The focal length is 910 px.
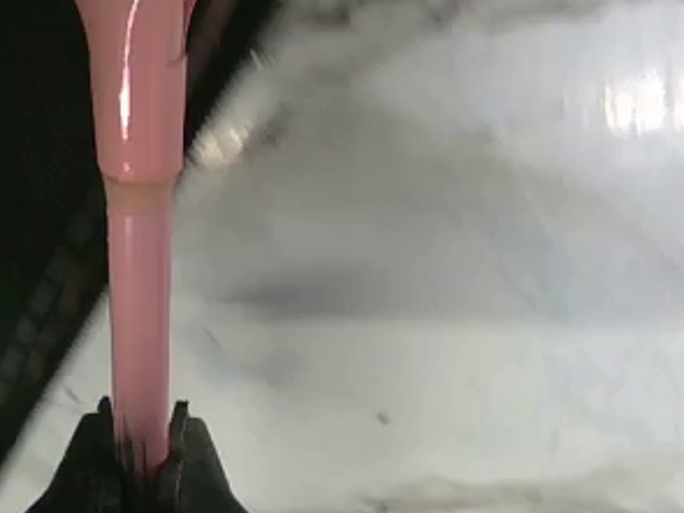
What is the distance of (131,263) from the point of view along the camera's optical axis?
112 mm

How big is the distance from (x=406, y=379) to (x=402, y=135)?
47 millimetres

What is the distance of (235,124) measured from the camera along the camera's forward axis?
0.495ft

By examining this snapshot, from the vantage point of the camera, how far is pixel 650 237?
0.498 ft

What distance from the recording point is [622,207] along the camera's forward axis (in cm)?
15.0

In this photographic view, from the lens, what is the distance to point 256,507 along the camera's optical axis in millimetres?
192

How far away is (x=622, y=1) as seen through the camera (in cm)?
13.6

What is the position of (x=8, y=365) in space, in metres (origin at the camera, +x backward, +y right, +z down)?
(-0.174, -0.067, 0.022)

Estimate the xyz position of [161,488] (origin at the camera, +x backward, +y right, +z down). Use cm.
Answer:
(-11.0, -2.2, 2.9)

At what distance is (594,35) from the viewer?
0.138 meters

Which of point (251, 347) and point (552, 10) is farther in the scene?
point (251, 347)

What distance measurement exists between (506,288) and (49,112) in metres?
0.082

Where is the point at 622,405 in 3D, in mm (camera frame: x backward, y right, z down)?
(-168, 48, 26)

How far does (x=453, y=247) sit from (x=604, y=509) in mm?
62

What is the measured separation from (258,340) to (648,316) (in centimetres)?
6.7

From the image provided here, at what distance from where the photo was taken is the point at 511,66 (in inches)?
5.58

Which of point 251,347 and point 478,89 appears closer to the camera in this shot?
point 478,89

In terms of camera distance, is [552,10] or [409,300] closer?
[552,10]

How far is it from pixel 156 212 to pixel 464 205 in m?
0.060

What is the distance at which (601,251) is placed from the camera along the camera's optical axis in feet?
0.506

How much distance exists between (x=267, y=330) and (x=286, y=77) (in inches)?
1.90
